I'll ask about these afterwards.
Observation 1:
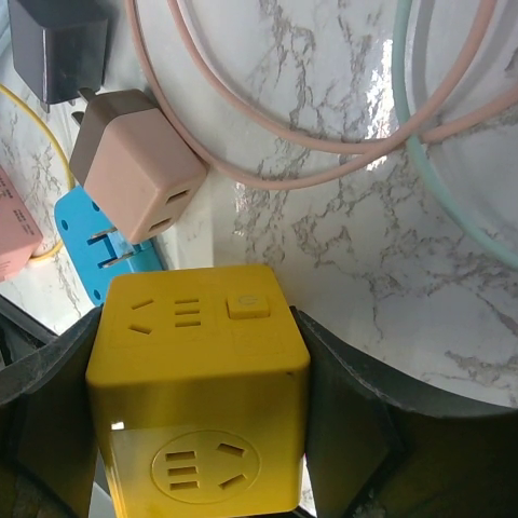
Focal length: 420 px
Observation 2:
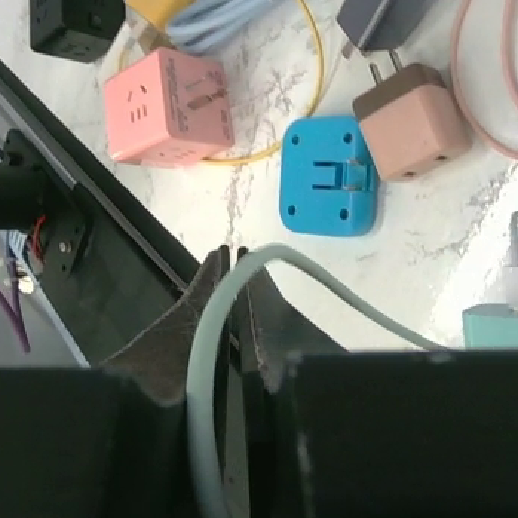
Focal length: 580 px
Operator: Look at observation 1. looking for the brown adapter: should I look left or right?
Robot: left
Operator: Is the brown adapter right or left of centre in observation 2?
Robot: right
